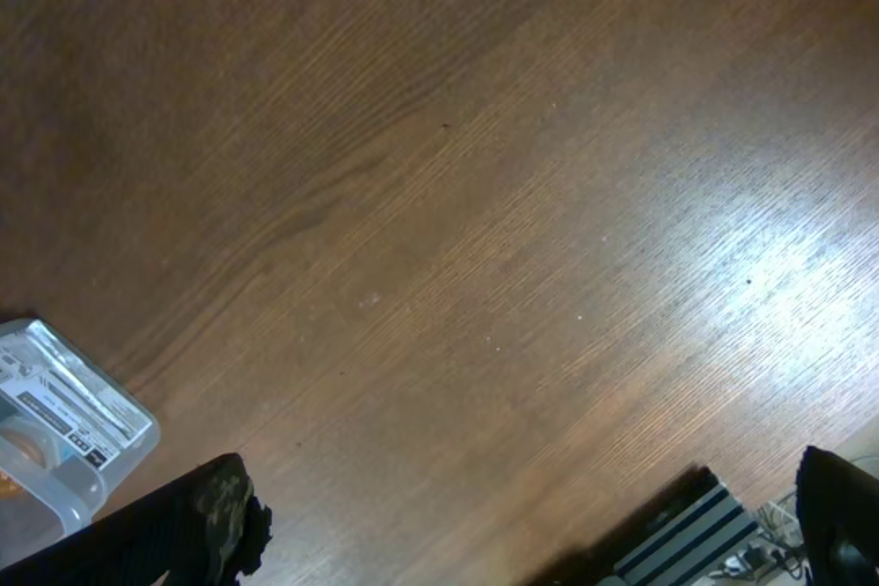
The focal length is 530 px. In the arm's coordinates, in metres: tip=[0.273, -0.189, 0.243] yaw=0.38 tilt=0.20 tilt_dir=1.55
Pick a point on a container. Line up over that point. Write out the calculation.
Container: at (74, 433)
Going straight down, the gripper lands at: (475, 249)
Offset right in the image ~ -0.224 m
Offset up in the image ~ -0.091 m
Image right, in the arm's axes = (cos(yaw), sin(yaw)) = (cos(0.38), sin(0.38)) = (0.929, 0.371)
Image up, in the arm's axes = (-sin(yaw), cos(yaw)) = (-0.371, 0.929)
Move = offset right * image right + offset up * image up = -0.224 * (0.929, 0.371) + (-0.091) * (-0.371, 0.929) = (-0.174, -0.168) m
New position = tip + move = (0.273, -0.189) + (-0.174, -0.168) = (0.099, -0.357) m
Length of the move = sqrt((-0.174)**2 + (-0.168)**2) = 0.242 m
Lined up already (within 0.02 m)? 0.242 >= 0.02, so no
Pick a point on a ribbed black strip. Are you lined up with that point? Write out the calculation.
Ribbed black strip: at (651, 547)
Going straight down, the gripper lands at: (475, 249)
Offset right in the image ~ 0.130 m
Offset up in the image ~ -0.224 m
Image right, in the arm's axes = (cos(yaw), sin(yaw)) = (cos(0.38), sin(0.38)) = (0.929, 0.371)
Image up, in the arm's axes = (-sin(yaw), cos(yaw)) = (-0.371, 0.929)
Move = offset right * image right + offset up * image up = 0.130 * (0.929, 0.371) + (-0.224) * (-0.371, 0.929) = (0.204, -0.160) m
New position = tip + move = (0.273, -0.189) + (0.204, -0.160) = (0.477, -0.349) m
Length of the move = sqrt(0.204**2 + (-0.160)**2) = 0.259 m
Lined up (within 0.02 m)? 0.259 >= 0.02, so no
